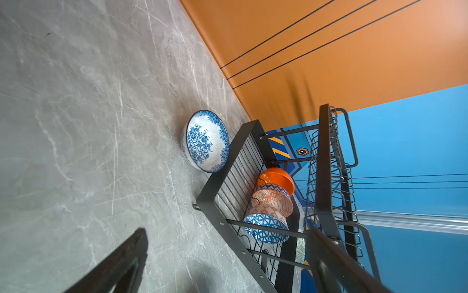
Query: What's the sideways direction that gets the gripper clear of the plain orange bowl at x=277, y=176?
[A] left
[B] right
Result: A
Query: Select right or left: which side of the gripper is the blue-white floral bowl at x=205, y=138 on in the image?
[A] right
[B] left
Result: B
